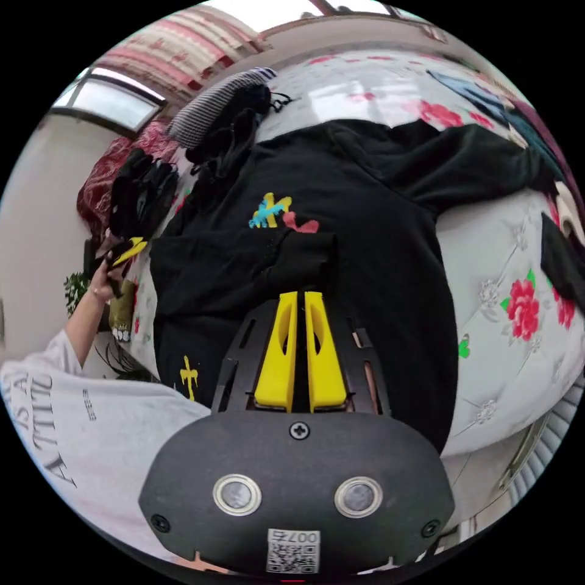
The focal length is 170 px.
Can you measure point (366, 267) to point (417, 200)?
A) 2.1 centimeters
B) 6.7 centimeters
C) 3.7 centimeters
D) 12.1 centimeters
D

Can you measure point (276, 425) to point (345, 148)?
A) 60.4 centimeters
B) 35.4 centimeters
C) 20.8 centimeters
B

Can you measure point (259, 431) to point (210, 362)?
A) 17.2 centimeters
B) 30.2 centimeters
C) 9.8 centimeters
B

